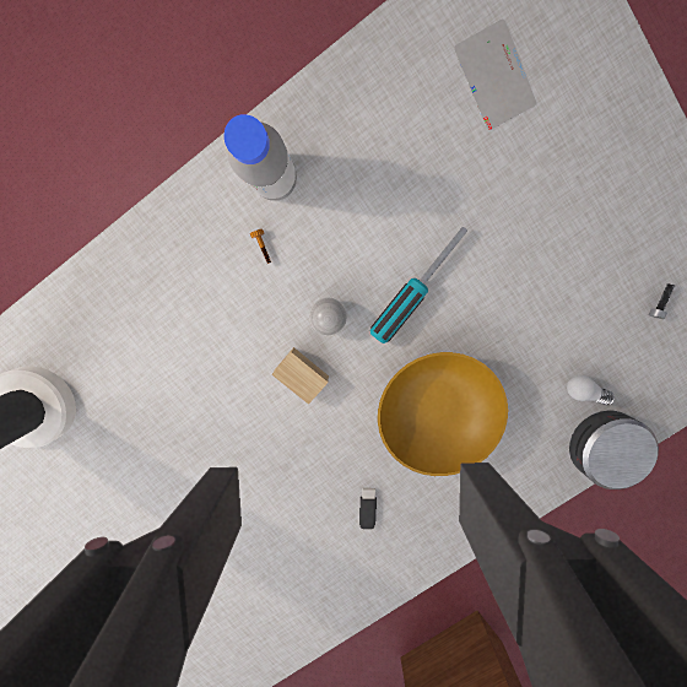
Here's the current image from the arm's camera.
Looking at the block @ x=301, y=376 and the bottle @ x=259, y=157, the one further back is the block.
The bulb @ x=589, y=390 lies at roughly 44 cm from the camera.
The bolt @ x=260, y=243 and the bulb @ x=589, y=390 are 38 cm apart.
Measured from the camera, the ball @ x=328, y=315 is 41 cm away.
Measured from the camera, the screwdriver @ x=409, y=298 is 42 cm away.
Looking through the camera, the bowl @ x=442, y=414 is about 47 cm away.
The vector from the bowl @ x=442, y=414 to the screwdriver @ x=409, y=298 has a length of 14 cm.
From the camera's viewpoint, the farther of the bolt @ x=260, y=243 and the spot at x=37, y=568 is the spot at x=37, y=568.
